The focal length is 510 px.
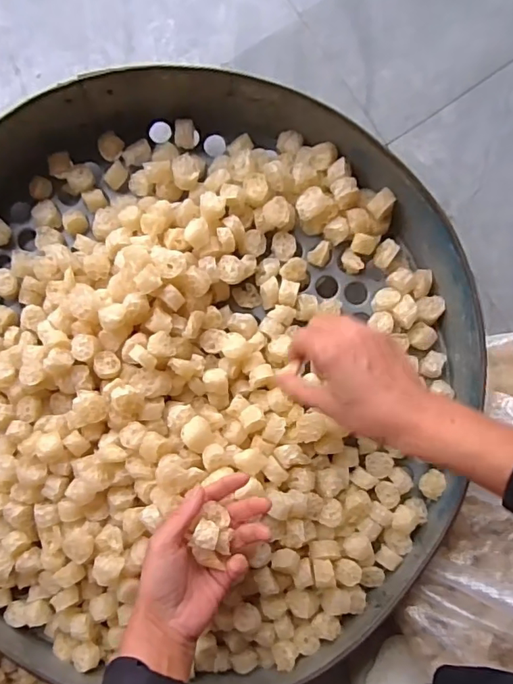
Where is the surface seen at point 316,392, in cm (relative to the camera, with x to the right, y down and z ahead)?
(4.6, 4.4, 40.2)

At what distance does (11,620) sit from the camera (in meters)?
0.447

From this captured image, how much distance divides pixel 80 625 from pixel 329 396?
0.328 metres

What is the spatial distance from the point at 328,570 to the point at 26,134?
0.507m

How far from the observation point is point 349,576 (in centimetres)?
45.5

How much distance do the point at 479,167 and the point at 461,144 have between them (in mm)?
33

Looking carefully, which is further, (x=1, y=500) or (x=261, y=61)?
(x=261, y=61)

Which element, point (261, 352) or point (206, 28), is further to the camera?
point (206, 28)

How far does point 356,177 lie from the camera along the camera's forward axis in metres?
0.557

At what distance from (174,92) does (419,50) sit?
0.293 metres

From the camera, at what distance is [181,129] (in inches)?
22.06

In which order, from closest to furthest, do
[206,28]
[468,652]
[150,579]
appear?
[150,579]
[468,652]
[206,28]

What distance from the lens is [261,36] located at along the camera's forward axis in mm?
630

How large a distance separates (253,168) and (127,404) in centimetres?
27.0

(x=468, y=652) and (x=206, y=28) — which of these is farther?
(x=206, y=28)

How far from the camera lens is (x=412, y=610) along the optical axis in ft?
1.482

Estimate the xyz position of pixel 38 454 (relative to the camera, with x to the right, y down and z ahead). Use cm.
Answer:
(-21.1, 11.0, 45.8)

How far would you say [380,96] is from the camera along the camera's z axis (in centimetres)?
63.3

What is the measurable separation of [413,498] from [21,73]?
61.9 cm

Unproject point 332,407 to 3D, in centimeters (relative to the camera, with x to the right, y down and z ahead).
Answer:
(5.6, 5.4, 38.8)

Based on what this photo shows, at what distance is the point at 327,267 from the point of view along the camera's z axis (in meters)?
0.557

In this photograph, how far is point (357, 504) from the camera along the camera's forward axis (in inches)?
18.96

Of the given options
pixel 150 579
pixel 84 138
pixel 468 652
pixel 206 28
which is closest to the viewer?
pixel 150 579
